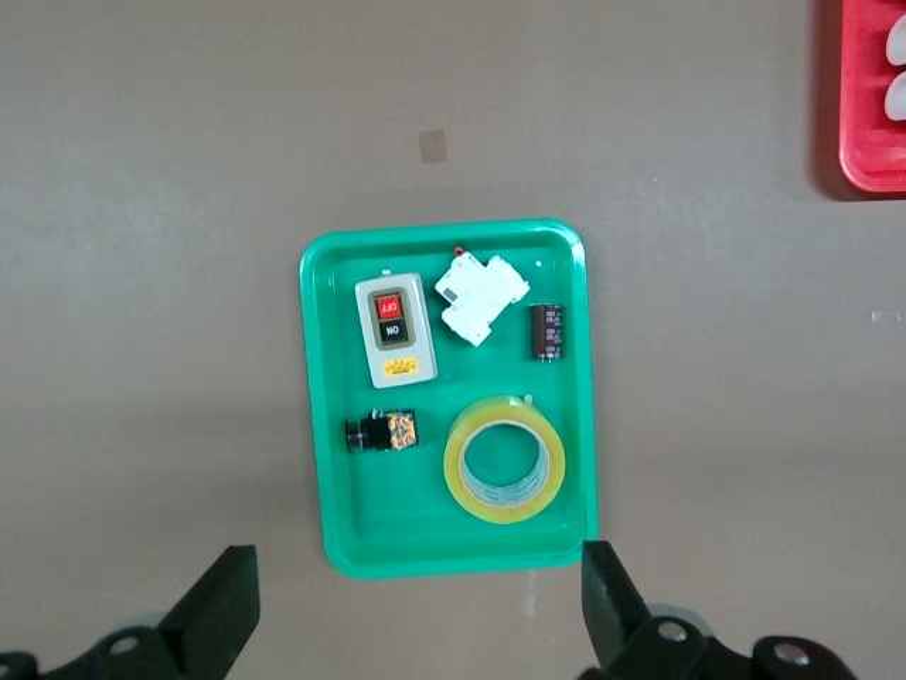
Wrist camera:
The estimated distance from the green tray at (391,517) to the red tray at (872,140) is 58.7cm.
The width across the green tray at (391,517) works out to 26.3cm.
